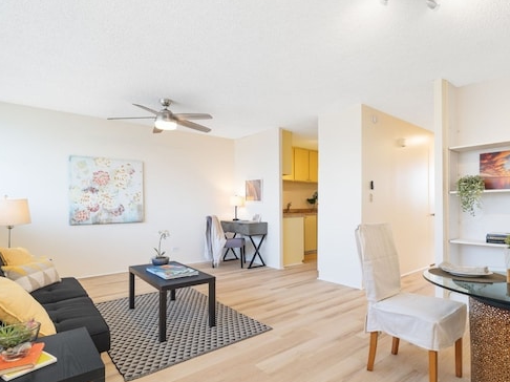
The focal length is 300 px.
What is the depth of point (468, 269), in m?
1.91
